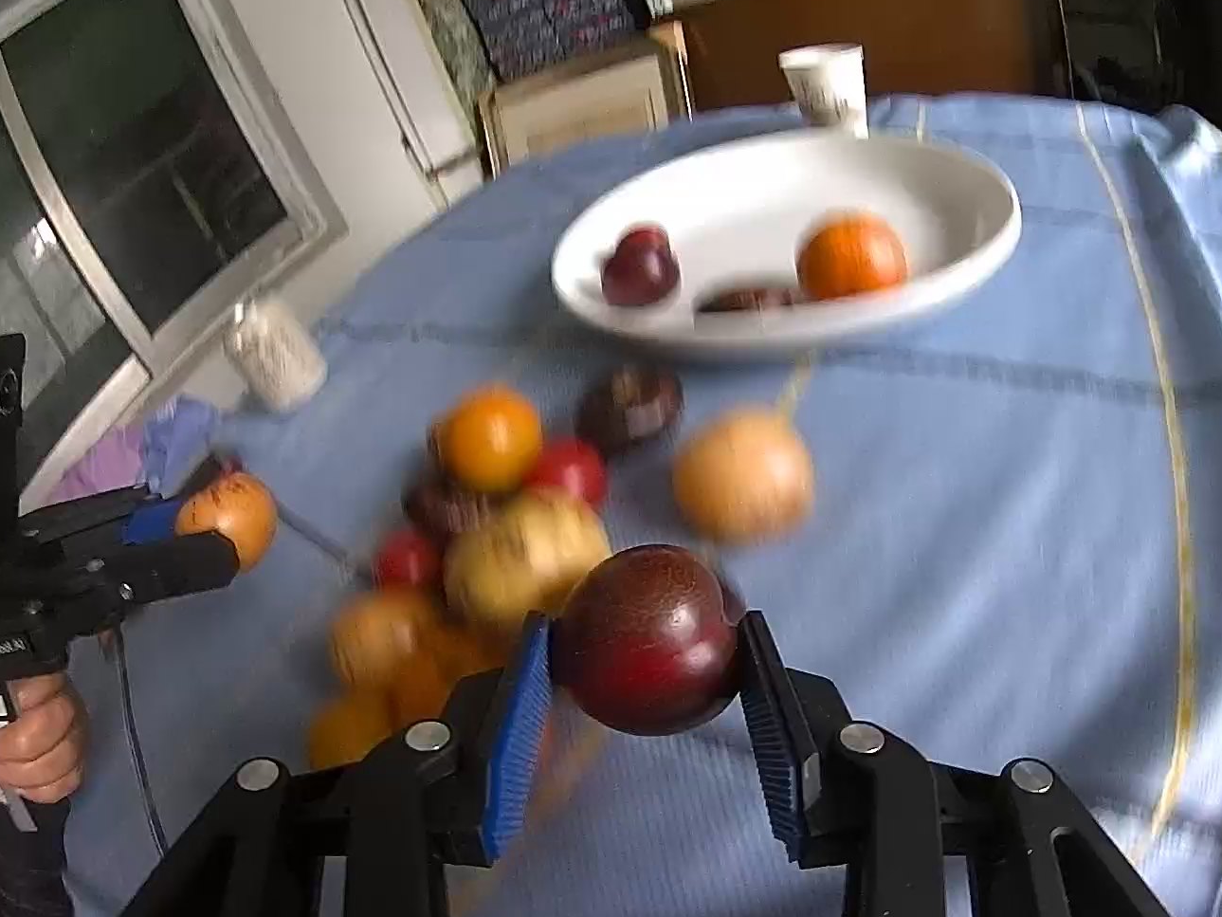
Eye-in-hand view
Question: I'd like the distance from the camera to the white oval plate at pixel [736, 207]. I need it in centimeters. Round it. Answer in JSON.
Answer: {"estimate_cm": 36}

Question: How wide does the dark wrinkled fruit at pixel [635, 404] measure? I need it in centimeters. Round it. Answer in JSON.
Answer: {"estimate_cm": 5}

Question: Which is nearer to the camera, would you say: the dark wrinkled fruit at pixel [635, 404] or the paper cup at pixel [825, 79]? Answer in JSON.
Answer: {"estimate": "dark wrinkled fruit"}

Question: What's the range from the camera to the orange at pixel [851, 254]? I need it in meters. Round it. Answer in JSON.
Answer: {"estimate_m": 0.21}

